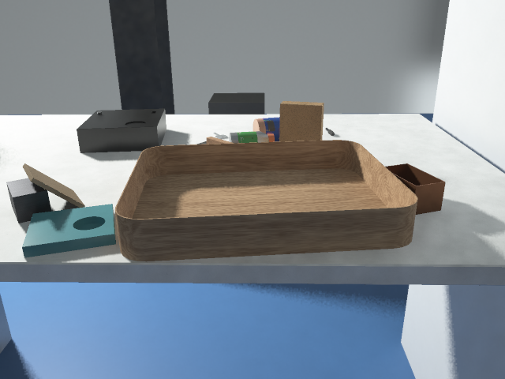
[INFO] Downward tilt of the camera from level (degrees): 22
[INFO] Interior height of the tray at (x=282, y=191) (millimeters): 58
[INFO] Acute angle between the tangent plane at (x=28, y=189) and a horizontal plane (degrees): 0
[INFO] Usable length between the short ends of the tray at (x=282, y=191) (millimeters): 399
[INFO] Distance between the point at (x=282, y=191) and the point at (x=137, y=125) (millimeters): 407
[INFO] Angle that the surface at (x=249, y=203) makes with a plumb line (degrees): 90
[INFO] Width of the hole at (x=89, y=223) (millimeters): 44
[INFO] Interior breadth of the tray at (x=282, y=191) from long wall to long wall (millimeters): 314
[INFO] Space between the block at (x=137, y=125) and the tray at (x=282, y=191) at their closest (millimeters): 170
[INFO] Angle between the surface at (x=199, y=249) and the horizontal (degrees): 90
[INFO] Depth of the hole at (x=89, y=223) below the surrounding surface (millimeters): 11
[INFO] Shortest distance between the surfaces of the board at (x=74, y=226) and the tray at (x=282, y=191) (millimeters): 8
